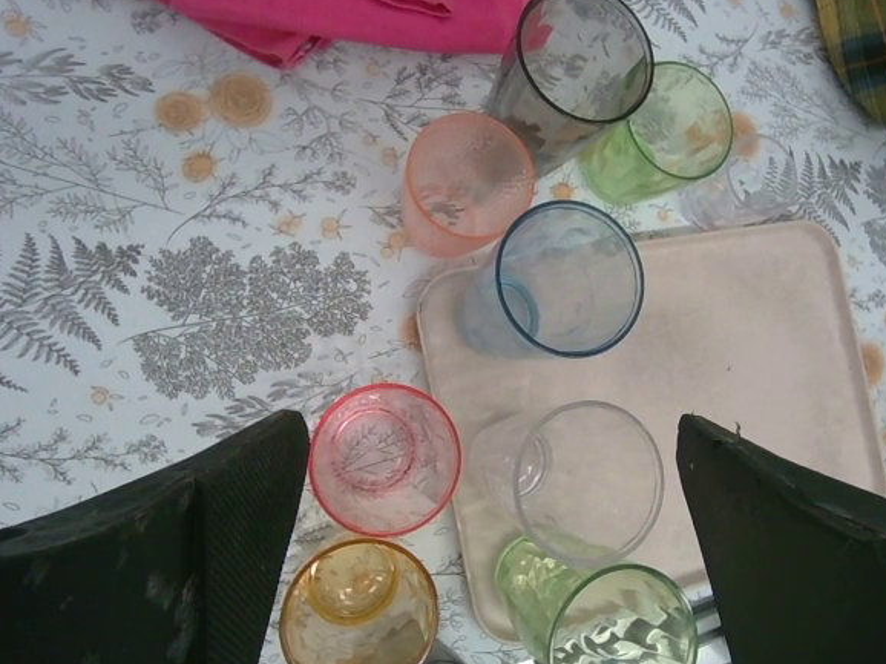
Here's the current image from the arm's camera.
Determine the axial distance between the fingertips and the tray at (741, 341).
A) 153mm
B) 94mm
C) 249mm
C

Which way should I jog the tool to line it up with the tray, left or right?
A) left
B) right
B

